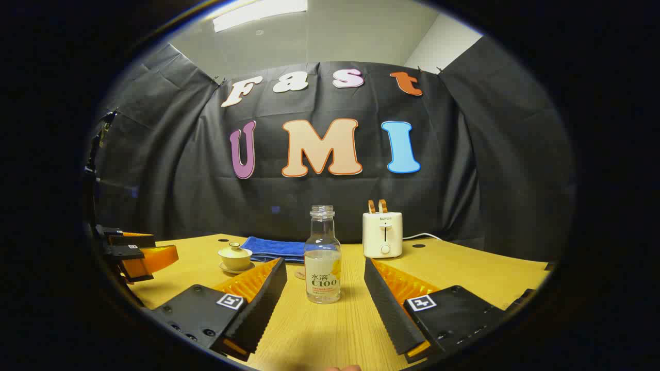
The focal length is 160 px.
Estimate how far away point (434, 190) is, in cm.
67.0
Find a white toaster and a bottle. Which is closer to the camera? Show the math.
White toaster: pixel (382, 234), depth ≈ 47.8 cm
Bottle: pixel (323, 257), depth ≈ 23.3 cm
Compare the depths: 23.3 < 47.8
Answer: bottle
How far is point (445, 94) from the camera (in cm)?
69.7
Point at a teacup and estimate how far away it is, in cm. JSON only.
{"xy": [235, 256], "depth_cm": 31.3}
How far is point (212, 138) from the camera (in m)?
0.824
